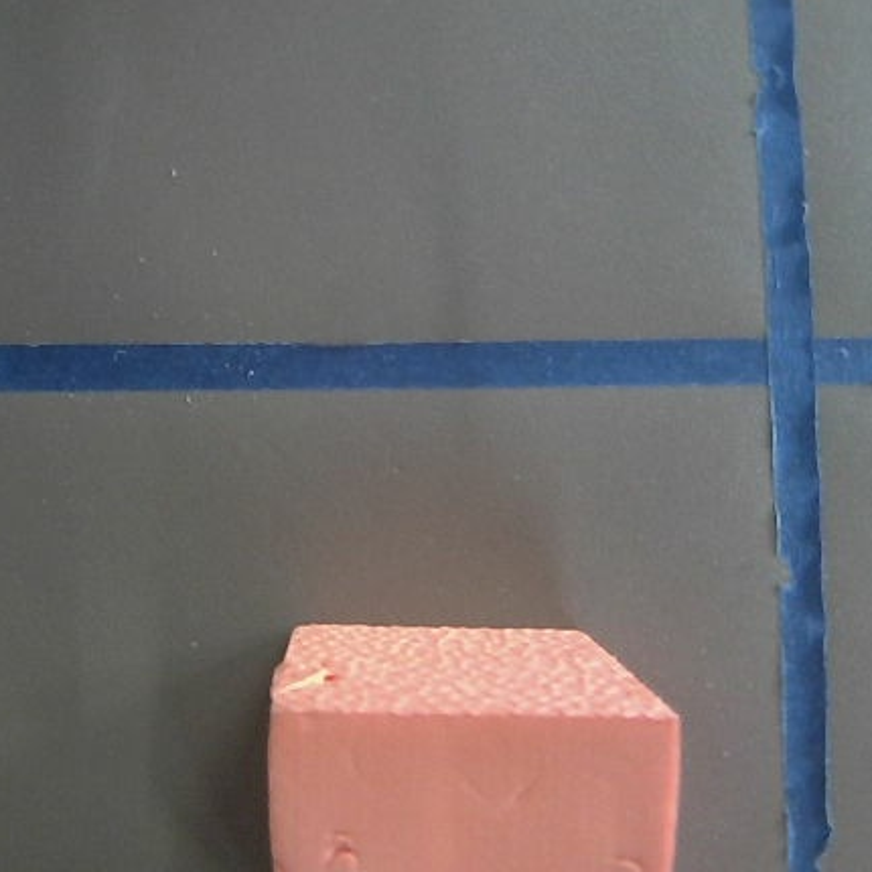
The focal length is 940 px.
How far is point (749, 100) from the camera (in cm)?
20.0
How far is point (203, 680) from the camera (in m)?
0.191
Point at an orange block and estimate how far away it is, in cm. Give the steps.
Location: (432, 749)
Edge pixels: (270, 748), (678, 748)
Apparent span = 678 - 270 = 408 px
Real span: about 5.7 cm
Depth = focal length * real span / apparent span = 940 * 5.7 / 408 = 13.1 cm
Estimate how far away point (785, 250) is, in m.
0.198
